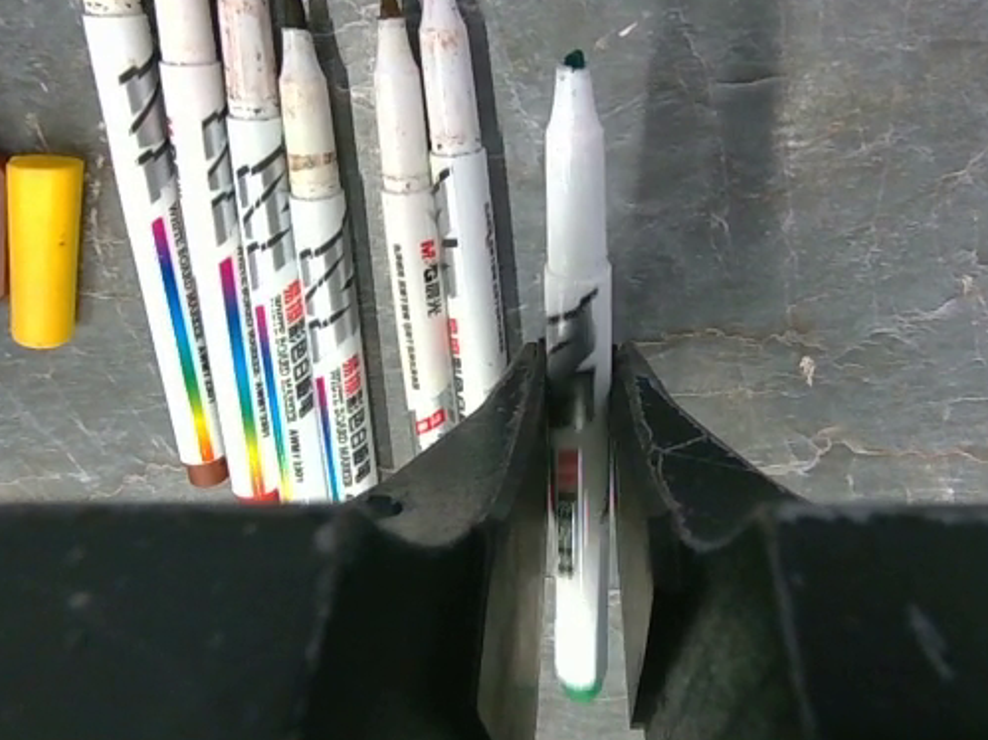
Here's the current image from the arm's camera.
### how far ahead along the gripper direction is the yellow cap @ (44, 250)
0.7 in

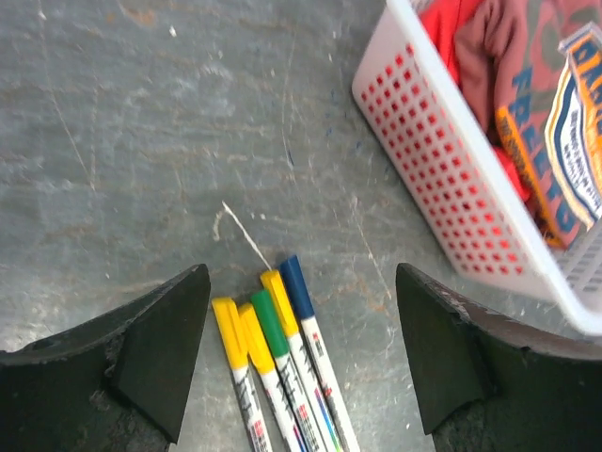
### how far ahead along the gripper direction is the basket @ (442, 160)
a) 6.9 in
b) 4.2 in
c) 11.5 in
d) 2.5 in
b)

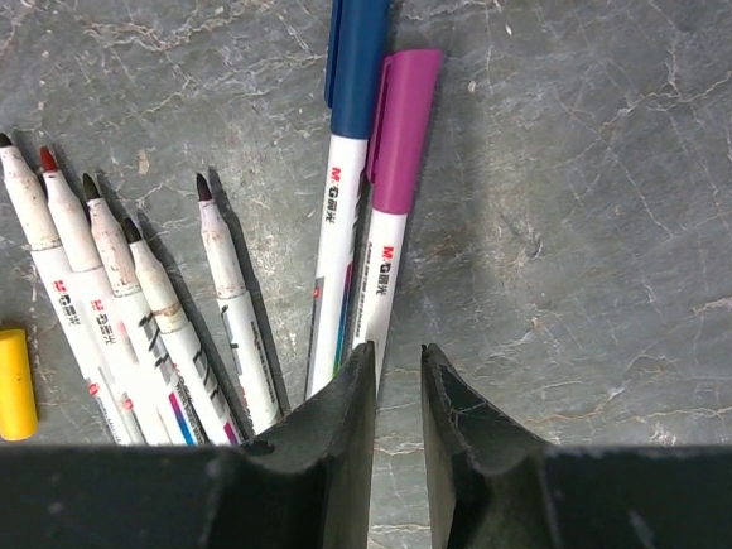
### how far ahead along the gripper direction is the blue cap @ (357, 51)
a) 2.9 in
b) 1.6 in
b)

